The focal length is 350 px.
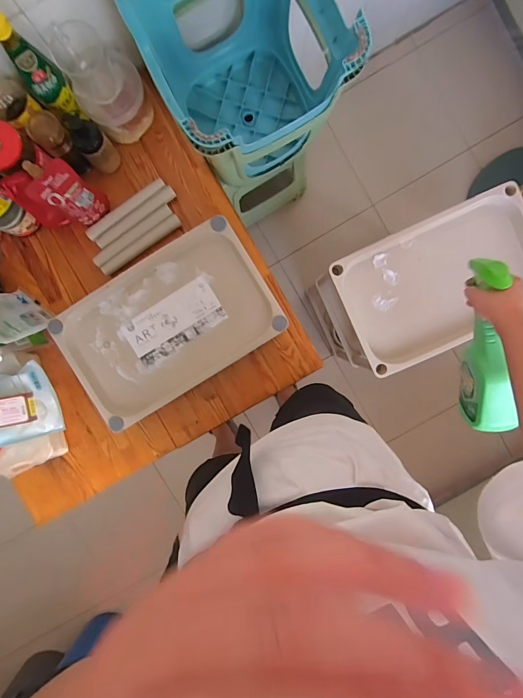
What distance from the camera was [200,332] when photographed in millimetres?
775

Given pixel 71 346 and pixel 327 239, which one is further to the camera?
pixel 327 239

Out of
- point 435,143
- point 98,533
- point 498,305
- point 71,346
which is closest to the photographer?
point 498,305

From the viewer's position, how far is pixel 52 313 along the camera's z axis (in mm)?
801

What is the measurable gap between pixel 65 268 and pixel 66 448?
1.367 feet

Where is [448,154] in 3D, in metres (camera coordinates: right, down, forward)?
(0.704, -0.730, 1.326)

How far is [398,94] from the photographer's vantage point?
1.328 metres

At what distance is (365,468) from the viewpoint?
39.9 centimetres

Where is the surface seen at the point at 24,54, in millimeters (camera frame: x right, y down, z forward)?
(-398, -493, 591)

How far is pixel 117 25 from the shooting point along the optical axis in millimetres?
691

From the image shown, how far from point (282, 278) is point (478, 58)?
1044 mm

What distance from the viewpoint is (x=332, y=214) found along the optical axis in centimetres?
131.4

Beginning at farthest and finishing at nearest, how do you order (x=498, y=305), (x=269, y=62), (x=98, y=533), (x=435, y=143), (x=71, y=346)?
(x=435, y=143), (x=98, y=533), (x=269, y=62), (x=71, y=346), (x=498, y=305)

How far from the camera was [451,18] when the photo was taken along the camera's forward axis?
1245 mm

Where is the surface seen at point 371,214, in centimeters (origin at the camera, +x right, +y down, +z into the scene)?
(40.4, -49.3, 129.7)

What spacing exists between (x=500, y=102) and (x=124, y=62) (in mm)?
1291

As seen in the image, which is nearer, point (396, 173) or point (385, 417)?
point (385, 417)

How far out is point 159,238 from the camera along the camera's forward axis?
784 millimetres

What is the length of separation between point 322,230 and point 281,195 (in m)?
0.219

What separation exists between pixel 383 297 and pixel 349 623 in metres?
0.818

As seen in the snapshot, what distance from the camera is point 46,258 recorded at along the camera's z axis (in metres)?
0.804

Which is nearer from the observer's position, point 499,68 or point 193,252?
point 193,252

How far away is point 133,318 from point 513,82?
153.7 centimetres
